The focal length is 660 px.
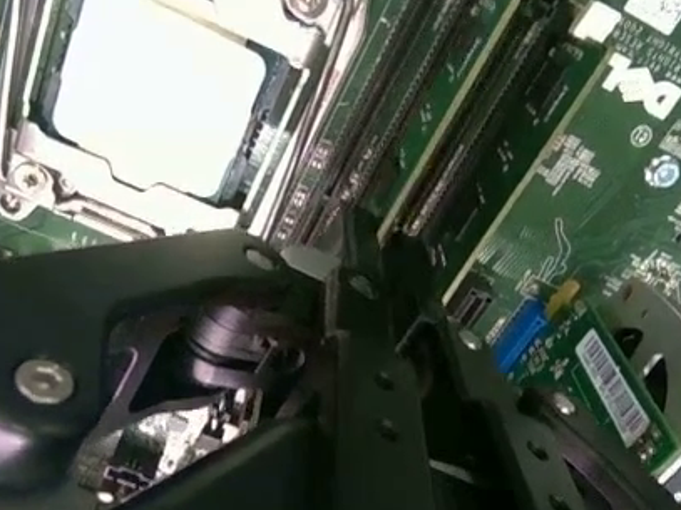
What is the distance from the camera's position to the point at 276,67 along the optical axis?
15.5 cm

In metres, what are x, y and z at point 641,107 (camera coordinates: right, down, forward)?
(0.073, -0.036, 0.164)

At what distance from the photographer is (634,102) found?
0.16 m

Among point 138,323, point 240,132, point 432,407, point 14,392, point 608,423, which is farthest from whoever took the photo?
point 240,132

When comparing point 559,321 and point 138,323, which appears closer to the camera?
point 138,323

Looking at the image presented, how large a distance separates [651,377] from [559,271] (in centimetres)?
4.9

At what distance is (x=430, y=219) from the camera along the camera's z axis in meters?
0.17

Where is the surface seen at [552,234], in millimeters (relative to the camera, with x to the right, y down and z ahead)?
(57, -5, 179)

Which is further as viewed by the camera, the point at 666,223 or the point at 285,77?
the point at 666,223

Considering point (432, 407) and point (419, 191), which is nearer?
point (432, 407)

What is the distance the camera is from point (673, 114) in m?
0.16

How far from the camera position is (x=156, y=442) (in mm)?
215

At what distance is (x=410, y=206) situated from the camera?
17.4cm

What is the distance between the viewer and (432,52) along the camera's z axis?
0.16 metres

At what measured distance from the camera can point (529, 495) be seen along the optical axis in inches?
3.23

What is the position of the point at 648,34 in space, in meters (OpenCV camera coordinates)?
(0.071, -0.051, 0.156)

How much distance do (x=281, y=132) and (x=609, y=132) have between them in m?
0.08

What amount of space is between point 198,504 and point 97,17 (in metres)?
0.12

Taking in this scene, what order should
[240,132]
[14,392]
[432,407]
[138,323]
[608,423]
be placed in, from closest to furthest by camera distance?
1. [14,392]
2. [138,323]
3. [432,407]
4. [608,423]
5. [240,132]

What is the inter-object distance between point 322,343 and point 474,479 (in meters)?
0.03

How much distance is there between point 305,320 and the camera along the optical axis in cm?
11.8

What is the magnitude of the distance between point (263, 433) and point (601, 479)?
5.7 centimetres
